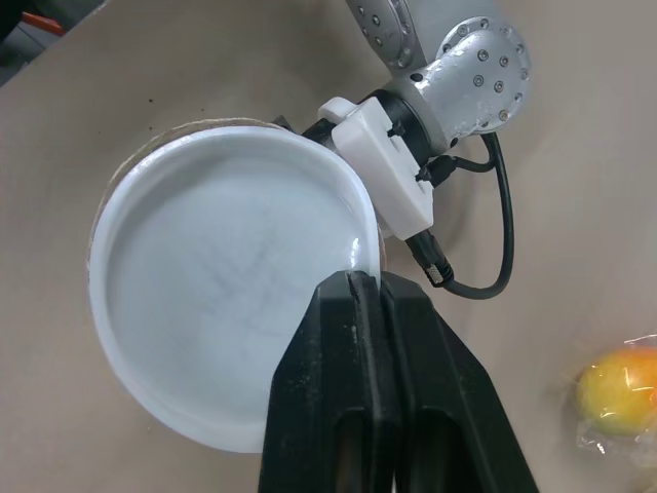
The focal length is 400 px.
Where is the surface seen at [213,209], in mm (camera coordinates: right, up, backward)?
(-30, 10, -101)

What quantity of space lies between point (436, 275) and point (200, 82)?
6.82 inches

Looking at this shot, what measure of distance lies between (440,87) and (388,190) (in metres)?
0.061

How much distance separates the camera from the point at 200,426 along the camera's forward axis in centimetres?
9.2

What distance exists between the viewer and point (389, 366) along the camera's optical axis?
0.064 meters

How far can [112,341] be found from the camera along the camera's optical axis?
9.0cm

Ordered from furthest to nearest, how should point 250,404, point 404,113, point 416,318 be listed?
point 404,113
point 250,404
point 416,318

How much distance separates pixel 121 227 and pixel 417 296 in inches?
2.66

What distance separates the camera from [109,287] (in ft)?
0.301

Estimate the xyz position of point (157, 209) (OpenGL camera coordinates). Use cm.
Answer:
(-4.2, 0.9, -9.6)

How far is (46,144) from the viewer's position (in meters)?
0.209

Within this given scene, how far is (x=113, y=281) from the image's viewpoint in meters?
0.092

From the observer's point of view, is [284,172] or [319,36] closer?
[284,172]

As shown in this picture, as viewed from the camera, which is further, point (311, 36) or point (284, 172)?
point (311, 36)

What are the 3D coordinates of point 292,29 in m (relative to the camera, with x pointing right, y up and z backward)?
(-0.024, 0.135, -0.247)

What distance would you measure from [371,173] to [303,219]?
0.197ft

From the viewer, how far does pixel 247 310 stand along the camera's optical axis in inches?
4.09

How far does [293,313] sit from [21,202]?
0.184 m

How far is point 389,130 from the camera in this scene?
16.6cm

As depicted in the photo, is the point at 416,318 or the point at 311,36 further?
the point at 311,36

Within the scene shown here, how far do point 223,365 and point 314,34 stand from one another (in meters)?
0.222

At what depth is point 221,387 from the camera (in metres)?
0.098

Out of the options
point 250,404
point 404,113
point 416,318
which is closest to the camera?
point 416,318
